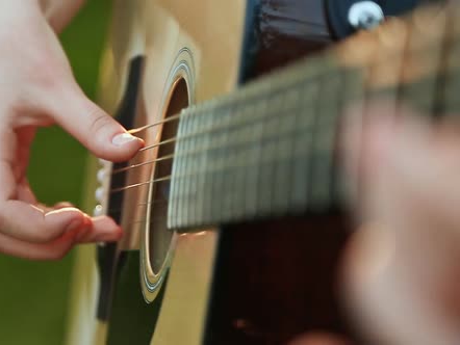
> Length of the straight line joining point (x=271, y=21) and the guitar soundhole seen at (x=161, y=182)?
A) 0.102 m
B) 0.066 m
A
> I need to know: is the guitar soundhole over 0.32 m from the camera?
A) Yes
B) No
A
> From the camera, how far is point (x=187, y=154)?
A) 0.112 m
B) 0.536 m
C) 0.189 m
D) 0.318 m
B
